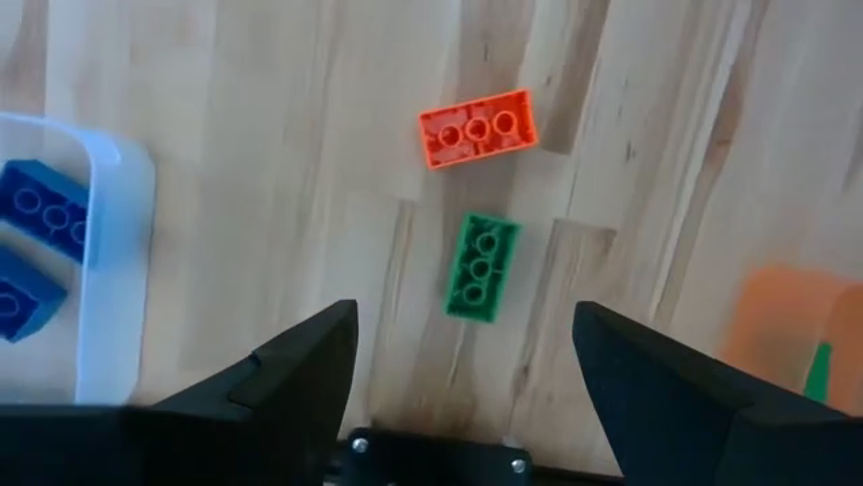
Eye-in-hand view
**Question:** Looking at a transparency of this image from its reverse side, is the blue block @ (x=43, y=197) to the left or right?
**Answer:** Right

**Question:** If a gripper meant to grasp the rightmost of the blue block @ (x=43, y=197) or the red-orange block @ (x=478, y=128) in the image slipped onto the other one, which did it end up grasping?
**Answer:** The blue block

